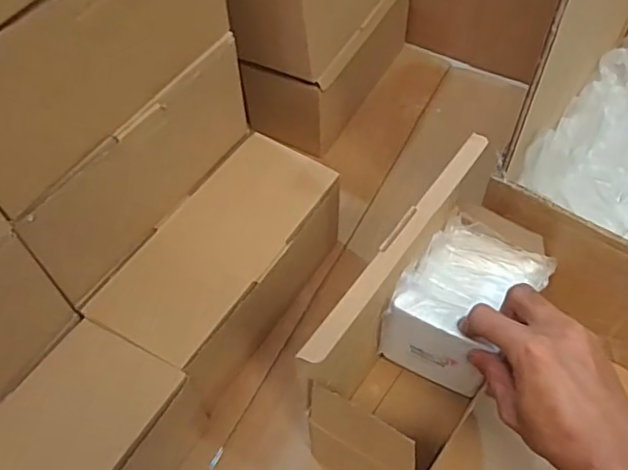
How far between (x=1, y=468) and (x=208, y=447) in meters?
0.143

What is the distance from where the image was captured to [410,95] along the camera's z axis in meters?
0.700

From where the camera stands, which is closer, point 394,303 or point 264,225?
point 394,303

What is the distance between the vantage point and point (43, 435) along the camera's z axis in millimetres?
380

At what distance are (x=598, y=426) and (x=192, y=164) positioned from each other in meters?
0.351

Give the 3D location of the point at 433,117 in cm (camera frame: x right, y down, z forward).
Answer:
(14.4, -13.4, 67.8)

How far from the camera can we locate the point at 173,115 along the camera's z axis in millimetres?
431

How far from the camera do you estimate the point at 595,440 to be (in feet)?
0.966

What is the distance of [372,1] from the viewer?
60.4 centimetres

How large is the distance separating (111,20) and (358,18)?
294 mm

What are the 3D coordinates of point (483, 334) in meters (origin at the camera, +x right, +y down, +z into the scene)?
(0.107, 0.063, 0.340)

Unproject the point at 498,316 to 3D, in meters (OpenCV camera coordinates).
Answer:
(0.116, 0.051, 0.338)

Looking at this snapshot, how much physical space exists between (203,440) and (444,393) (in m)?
0.203

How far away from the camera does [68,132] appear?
36.0 cm

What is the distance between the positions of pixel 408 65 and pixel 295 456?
1.621 feet

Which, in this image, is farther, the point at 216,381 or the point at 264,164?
the point at 264,164

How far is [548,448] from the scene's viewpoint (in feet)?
1.009

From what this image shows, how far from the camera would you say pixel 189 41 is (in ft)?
1.367

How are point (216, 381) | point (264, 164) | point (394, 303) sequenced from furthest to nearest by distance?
point (264, 164) > point (216, 381) > point (394, 303)

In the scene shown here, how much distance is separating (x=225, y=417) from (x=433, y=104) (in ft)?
1.433

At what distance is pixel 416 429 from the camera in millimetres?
444

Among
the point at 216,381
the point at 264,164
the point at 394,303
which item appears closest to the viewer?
the point at 394,303
